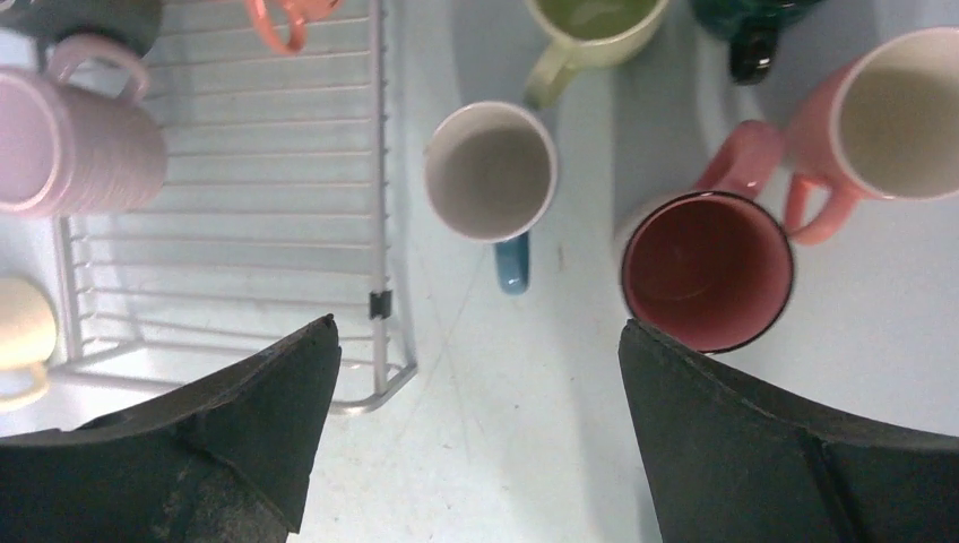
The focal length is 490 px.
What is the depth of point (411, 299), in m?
0.42
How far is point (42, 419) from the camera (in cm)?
54.3
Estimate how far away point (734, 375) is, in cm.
10.0
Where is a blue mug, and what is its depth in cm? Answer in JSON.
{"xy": [491, 149], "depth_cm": 35.6}
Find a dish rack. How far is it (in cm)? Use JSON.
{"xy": [198, 274], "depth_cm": 46.6}
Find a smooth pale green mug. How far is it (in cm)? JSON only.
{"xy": [601, 31], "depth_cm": 29.7}
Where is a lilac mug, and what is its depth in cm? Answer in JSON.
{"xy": [81, 140], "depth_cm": 32.8}
